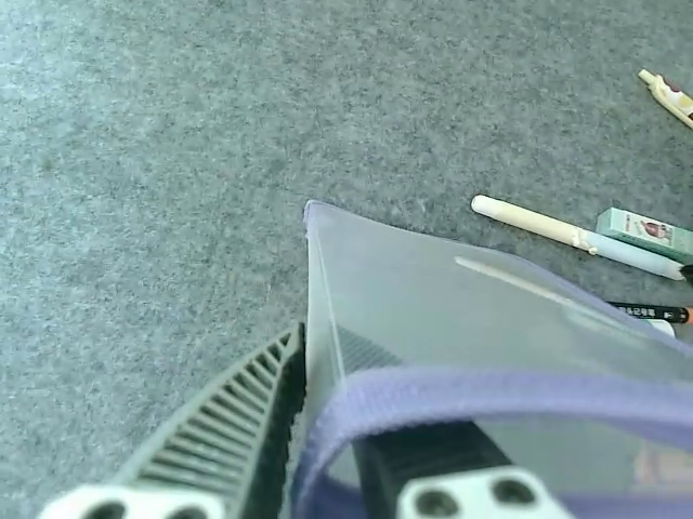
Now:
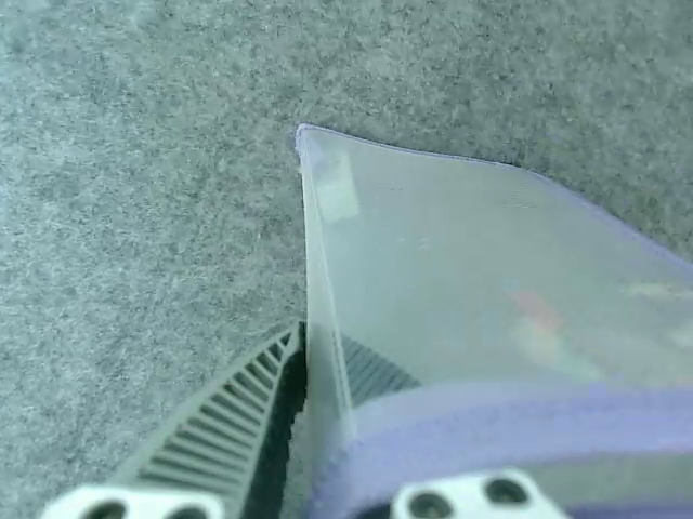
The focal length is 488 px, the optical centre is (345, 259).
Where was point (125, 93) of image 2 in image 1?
[138, 187]
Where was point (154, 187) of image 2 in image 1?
[169, 259]
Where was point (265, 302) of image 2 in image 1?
hidden
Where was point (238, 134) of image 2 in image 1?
[239, 204]
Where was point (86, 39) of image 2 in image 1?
[104, 151]
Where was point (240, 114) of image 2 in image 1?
[239, 188]
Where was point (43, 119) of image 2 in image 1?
[70, 218]
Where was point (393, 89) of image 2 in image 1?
[364, 149]
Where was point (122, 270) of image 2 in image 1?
[147, 338]
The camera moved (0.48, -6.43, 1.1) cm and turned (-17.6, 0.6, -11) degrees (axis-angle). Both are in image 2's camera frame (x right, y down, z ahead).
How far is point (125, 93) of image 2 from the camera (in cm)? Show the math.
In image 1: (138, 187)
Lens distortion: small
Without the rotation = (138, 187) rotated by (17.6, -0.6, 11) degrees = (143, -25)
Shift in y = -25 − 93 = -118 px
Pixels from centre = -25 − 259 = -284 px
Depth = (focal length × move down − pixels from centre × move ahead) ÷ shift = (488 × (-6.43) − (-284) × 1.1) ÷ (-118) = (-3137.84 − (-312.4)) ÷ (-118) = -2825.44 ÷ (-118) = 23.9 cm
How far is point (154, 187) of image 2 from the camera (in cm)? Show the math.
In image 1: (169, 259)
Lens distortion: small
Without the rotation = (169, 259) rotated by (17.6, -0.6, 11) degrees = (171, 67)
Shift in y = 67 − 187 = -120 px
Pixels from centre = 67 − 259 = -192 px
Depth = (focal length × move down − pixels from centre × move ahead) ÷ shift = (488 × (-6.43) − (-192) × 1.1) ÷ (-120) = (-3137.84 − (-211.2)) ÷ (-120) = -2926.64 ÷ (-120) = 24.4 cm
